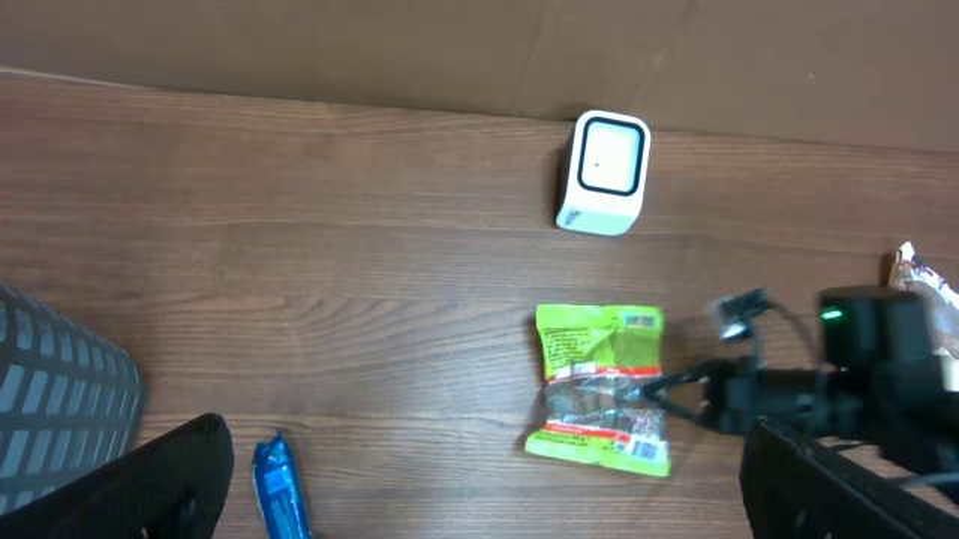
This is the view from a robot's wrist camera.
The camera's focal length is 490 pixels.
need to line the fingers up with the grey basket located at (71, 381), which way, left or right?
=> Left
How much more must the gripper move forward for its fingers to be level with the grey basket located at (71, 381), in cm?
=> 19.3 cm
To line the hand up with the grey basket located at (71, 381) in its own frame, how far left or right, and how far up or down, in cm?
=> Left 28.4 cm and down 14.2 cm
